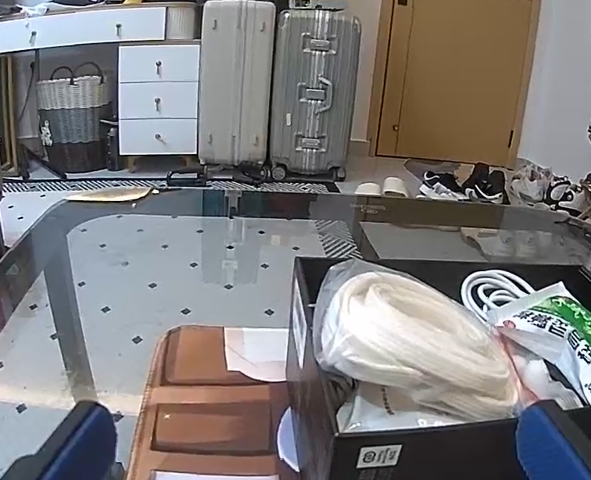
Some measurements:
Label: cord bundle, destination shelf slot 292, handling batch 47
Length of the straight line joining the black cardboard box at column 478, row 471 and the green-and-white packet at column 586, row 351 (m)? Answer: 0.073
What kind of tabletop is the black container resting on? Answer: A see-through glass tabletop
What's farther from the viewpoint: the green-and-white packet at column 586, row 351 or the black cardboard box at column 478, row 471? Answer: green-and-white packet
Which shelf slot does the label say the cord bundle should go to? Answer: Shelf slot 292
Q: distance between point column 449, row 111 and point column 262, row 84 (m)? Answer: 1.160
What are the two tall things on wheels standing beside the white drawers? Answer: Suitcases
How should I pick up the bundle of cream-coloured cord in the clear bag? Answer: Grip the bundle gently through the bag
